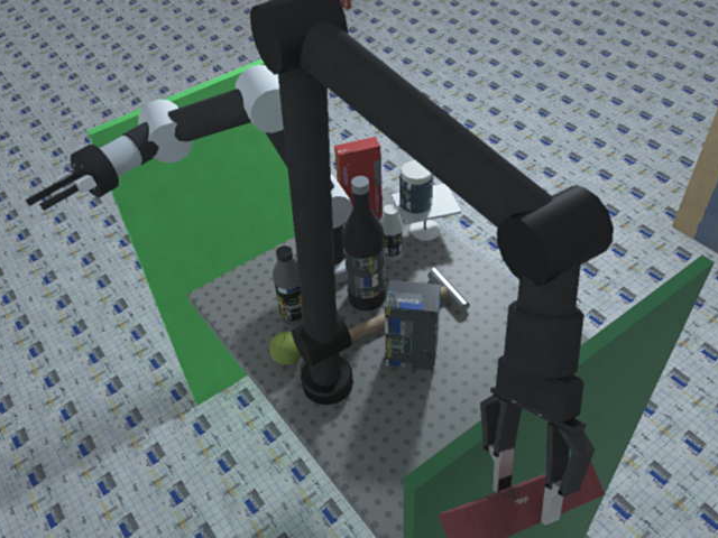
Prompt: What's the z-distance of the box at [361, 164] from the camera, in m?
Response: about 1.43m

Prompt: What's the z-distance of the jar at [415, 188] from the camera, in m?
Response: about 1.37m

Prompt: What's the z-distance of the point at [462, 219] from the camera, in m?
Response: about 2.71m

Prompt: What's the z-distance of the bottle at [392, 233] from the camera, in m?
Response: about 1.40m

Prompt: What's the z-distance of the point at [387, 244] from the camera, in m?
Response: about 1.42m

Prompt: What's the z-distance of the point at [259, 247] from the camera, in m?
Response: about 1.92m

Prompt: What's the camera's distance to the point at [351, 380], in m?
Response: about 1.21m

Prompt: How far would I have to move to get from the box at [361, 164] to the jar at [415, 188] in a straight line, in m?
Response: about 0.14m

